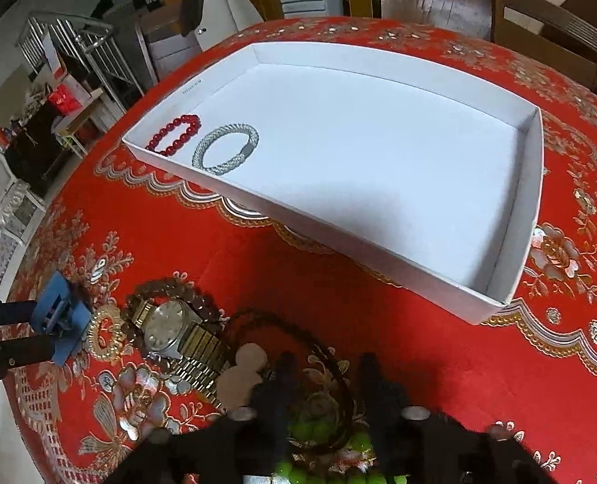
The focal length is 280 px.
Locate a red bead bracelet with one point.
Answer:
(173, 134)

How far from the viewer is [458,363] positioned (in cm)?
11.2

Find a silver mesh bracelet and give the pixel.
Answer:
(226,150)

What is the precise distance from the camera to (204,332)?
136 mm

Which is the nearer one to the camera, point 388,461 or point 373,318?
point 388,461

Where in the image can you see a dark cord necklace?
[274, 319]

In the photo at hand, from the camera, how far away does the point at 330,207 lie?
0.17m

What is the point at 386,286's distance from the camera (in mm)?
141

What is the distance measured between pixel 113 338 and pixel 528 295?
269 millimetres

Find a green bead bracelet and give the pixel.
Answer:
(333, 481)

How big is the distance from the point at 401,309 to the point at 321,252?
54 millimetres

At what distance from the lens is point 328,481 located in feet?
0.30

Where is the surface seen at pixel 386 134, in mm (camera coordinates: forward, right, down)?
(199, 65, -85)

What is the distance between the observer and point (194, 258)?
17.6 cm

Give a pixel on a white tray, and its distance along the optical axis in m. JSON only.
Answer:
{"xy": [518, 249], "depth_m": 0.108}

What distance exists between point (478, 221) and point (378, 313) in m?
0.09

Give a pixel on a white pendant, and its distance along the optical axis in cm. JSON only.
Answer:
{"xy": [242, 376], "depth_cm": 12.3}

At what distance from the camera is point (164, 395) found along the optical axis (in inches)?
5.22

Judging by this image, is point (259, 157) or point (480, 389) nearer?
point (480, 389)

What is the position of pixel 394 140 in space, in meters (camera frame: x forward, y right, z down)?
(0.194, 0.070, -0.079)

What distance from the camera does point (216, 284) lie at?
162 millimetres
